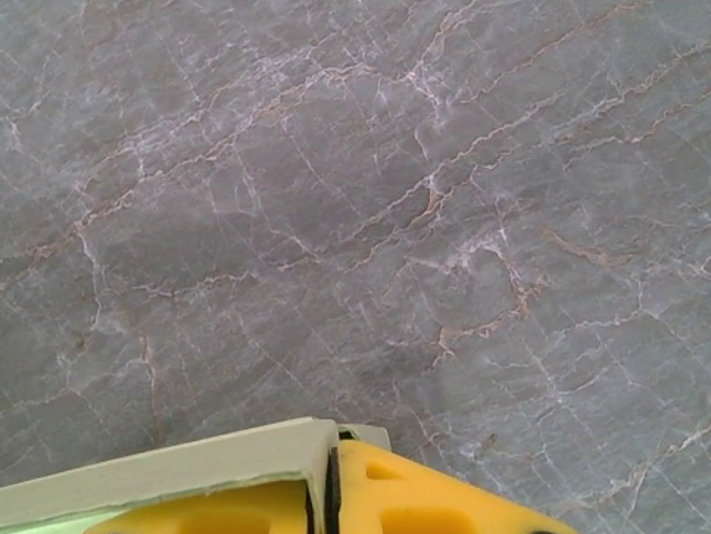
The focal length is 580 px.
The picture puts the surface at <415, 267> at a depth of 211 millimeters.
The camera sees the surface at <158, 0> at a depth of 243 millimeters.
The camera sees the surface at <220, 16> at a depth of 239 millimeters.
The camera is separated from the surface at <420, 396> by 202 millimeters.
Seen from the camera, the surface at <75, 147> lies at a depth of 232 millimeters.
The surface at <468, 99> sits 223 millimeters from the camera.
